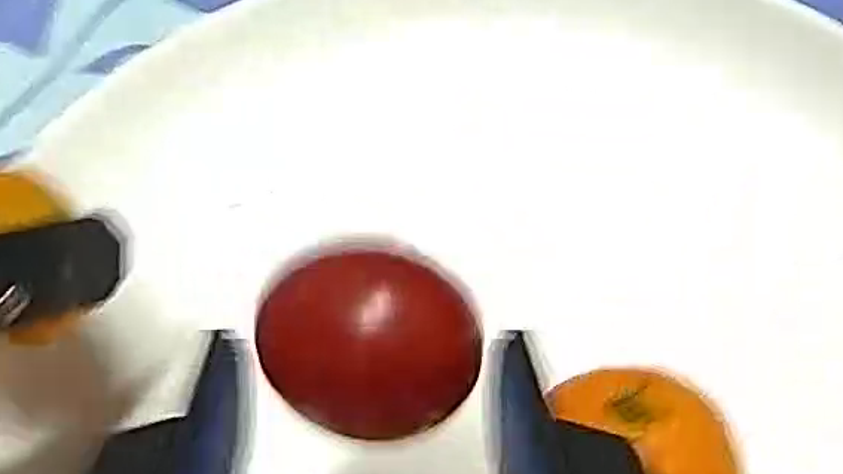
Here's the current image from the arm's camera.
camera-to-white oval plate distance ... 23.5cm
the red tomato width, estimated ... 2.9cm
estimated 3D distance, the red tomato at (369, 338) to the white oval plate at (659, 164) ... 14.7cm
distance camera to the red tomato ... 11.0cm
